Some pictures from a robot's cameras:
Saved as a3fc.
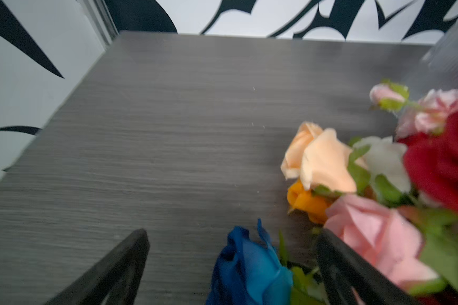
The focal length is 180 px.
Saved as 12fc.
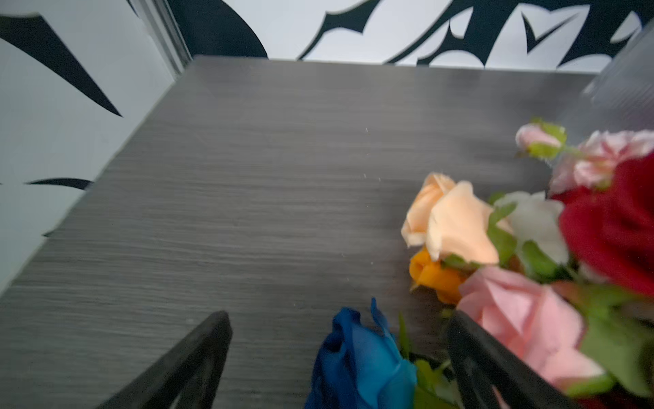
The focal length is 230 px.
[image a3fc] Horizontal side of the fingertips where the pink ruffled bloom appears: right
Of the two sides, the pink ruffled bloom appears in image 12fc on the right.
